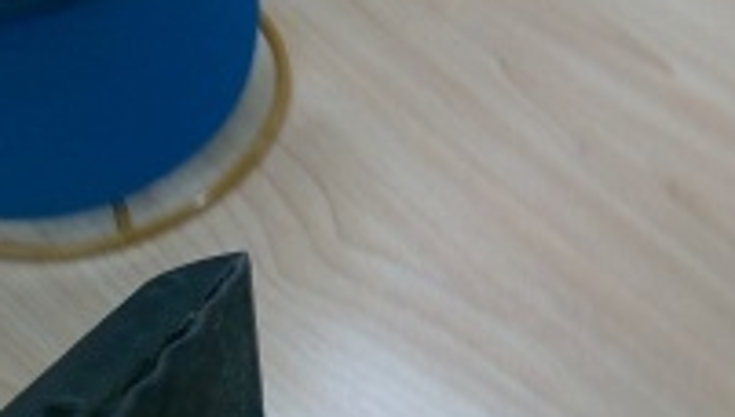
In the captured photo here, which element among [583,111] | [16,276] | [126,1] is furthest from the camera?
[583,111]

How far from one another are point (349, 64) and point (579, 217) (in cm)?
12.1

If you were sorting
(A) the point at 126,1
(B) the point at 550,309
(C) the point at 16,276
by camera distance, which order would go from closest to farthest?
(A) the point at 126,1
(B) the point at 550,309
(C) the point at 16,276

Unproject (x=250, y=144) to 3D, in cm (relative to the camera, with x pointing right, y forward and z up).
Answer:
(-4.4, 32.4, 2.5)

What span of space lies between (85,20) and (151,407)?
0.632 feet

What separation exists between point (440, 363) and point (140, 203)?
0.13 m

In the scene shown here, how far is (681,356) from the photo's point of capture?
259mm

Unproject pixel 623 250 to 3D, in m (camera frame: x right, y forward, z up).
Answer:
(0.095, 0.285, -0.016)

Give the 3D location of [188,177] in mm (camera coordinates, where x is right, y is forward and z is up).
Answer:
(-66, 316, 11)

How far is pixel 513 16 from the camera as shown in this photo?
0.36 metres

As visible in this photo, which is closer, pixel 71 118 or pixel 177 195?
pixel 71 118

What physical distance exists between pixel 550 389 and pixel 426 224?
7.8cm

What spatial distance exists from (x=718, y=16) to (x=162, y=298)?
33.9cm

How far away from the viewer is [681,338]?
26.3cm

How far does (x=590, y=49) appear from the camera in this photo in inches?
13.63

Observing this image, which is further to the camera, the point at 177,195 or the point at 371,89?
the point at 371,89

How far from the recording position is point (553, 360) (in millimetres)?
262

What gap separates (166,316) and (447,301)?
20.1cm

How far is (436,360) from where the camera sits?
0.27 m

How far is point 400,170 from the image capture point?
1.030ft

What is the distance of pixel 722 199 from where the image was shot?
0.972ft

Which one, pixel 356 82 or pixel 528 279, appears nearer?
pixel 528 279

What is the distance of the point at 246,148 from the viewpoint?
32.3 centimetres
